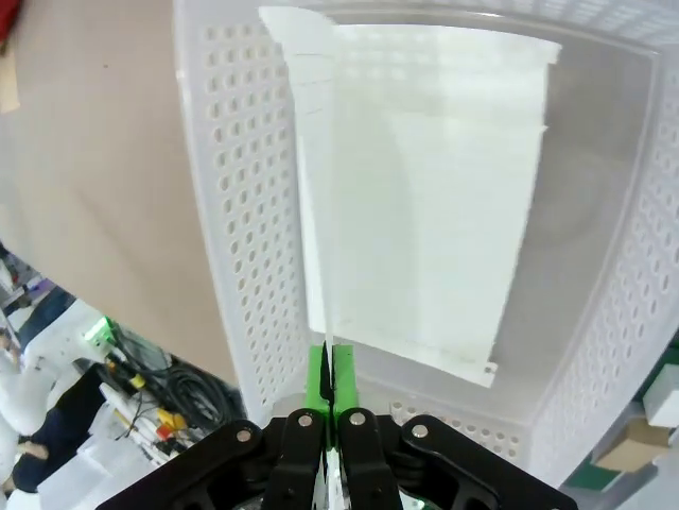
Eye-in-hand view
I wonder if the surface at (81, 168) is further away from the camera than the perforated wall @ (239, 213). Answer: Yes
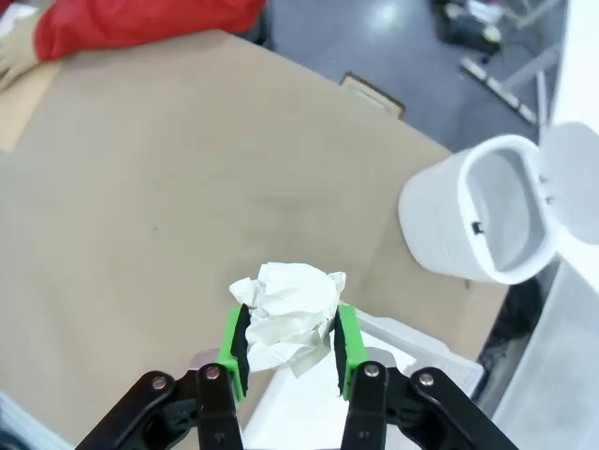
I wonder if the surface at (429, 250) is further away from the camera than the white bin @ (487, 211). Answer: No
